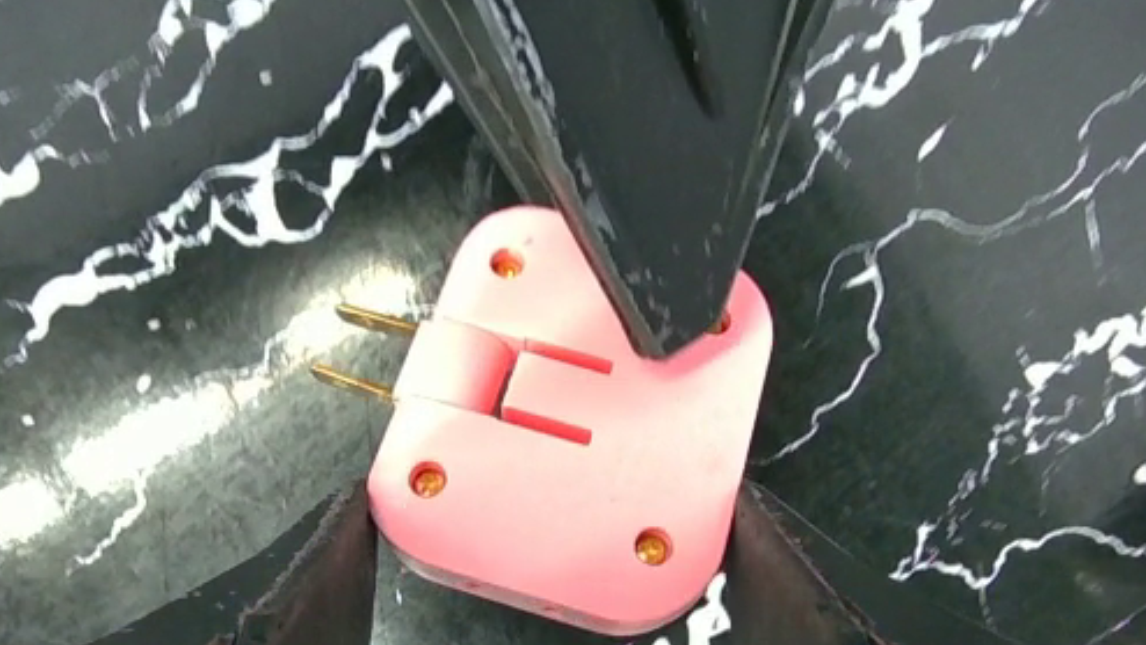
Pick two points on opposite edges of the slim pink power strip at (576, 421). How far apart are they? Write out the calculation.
Actual span ≈ 5.5 cm
Edges: (403, 367), (740, 473)
Span in the image = √((740 - 403)² + (473 - 367)²) = 353 px
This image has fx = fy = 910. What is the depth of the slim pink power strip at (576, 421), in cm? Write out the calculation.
Distance from the camera = focal length · actual span / span in the image = 910 · 5.5 / 353 = 14.2 cm
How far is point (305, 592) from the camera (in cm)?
10.0
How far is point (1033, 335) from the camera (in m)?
0.24
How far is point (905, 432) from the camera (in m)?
0.23
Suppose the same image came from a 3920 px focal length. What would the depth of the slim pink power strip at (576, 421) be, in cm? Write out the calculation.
Distance from the camera = focal length · actual span / span in the image = 3920 · 5.5 / 353 = 61.1 cm
